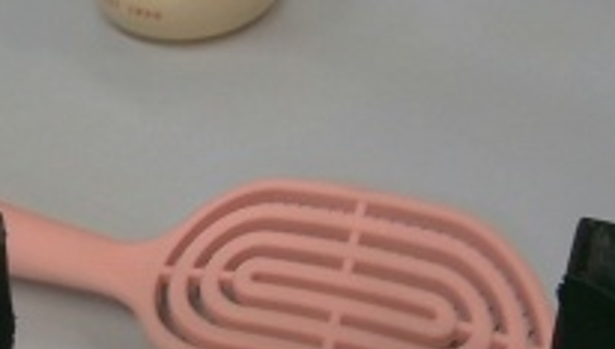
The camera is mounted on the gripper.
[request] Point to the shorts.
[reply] no shorts in view
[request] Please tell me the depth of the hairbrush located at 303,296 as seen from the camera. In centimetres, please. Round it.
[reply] 18
